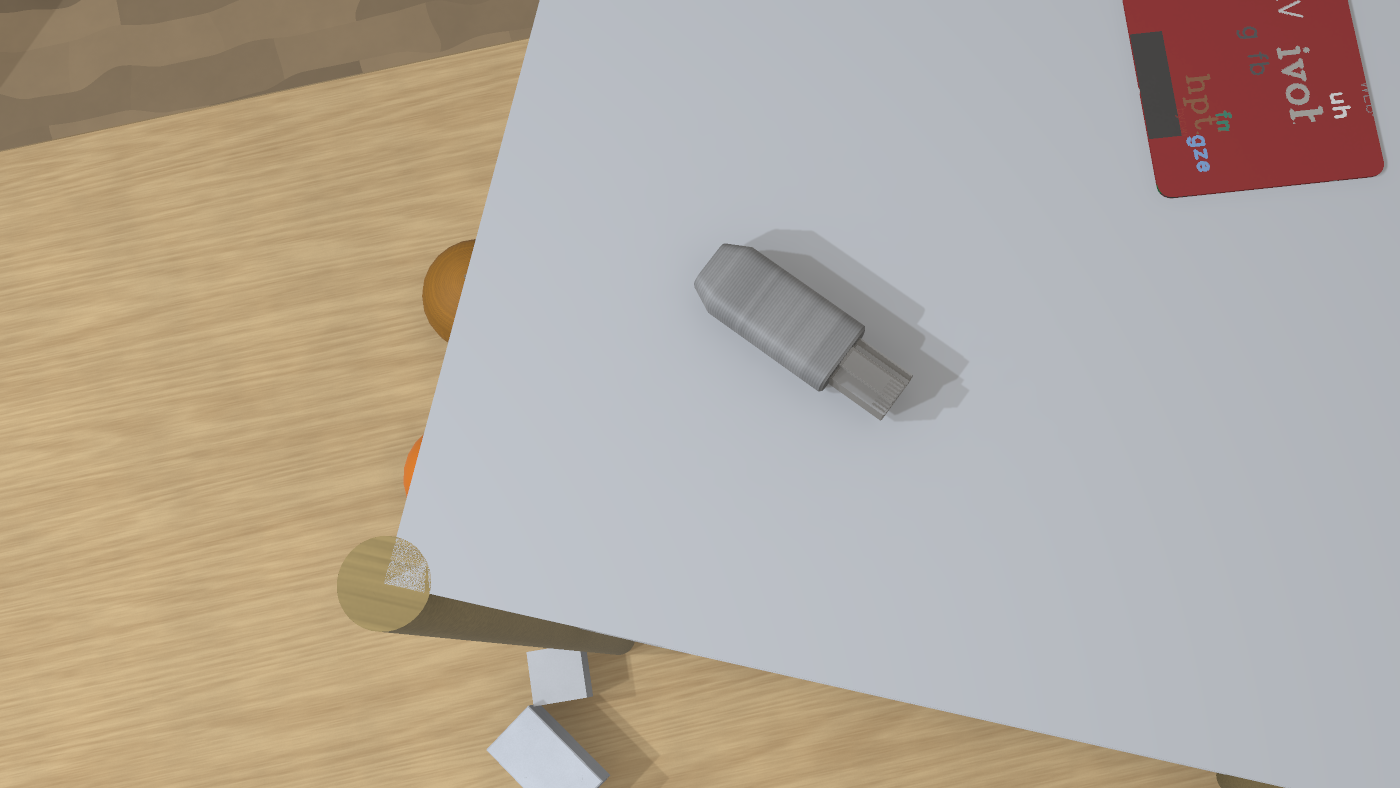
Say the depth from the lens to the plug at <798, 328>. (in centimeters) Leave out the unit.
29.4
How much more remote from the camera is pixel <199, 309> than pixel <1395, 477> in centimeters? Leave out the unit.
60.8
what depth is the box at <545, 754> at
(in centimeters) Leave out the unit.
78.8
